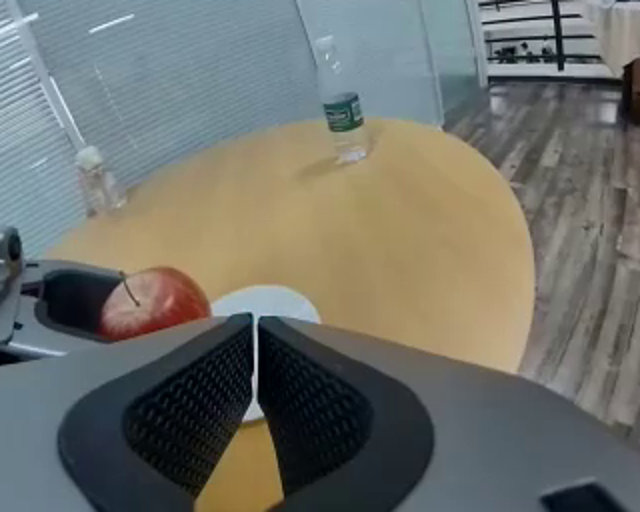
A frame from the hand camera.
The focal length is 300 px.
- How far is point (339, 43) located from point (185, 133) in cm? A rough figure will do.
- approx 92 centimetres
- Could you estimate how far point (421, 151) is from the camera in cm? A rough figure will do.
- Around 52 centimetres.
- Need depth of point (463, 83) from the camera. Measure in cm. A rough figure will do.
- Its depth is about 229 centimetres.
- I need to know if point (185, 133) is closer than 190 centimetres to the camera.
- yes
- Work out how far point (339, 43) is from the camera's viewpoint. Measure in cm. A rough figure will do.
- It's 127 centimetres away.
